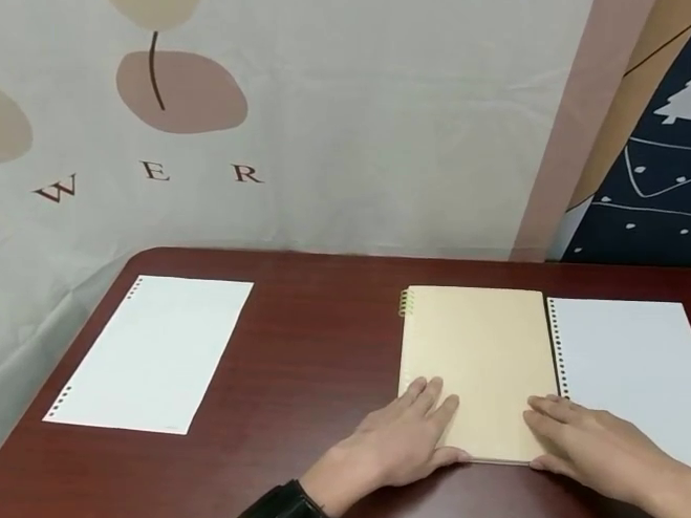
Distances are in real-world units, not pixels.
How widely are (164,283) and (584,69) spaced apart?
2.010ft

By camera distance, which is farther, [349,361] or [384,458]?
[349,361]

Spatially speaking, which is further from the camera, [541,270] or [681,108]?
[541,270]

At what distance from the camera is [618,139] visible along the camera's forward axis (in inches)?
21.63

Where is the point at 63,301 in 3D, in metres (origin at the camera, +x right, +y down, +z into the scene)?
(-0.390, 0.068, 0.717)

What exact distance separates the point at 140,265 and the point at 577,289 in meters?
0.642

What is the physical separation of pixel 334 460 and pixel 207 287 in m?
0.395

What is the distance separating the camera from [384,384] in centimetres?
56.4

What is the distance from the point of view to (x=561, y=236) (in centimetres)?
67.1

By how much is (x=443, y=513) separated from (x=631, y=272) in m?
0.473

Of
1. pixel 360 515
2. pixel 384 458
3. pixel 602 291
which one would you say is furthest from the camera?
pixel 602 291

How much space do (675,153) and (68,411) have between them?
2.592ft

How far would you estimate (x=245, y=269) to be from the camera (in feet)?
2.507

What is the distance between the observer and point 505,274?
69.1 cm

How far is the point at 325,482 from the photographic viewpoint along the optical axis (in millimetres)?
391

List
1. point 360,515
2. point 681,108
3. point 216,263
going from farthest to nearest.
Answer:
point 216,263 → point 681,108 → point 360,515

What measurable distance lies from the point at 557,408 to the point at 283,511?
29.2cm

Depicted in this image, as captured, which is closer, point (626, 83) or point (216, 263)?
point (626, 83)

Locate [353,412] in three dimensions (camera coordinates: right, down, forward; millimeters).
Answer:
(9, 193, 538)

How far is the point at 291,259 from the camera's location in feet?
2.545

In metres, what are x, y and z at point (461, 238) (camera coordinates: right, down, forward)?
(0.166, -0.033, 0.691)

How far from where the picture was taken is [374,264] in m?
0.744

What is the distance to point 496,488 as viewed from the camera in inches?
18.28
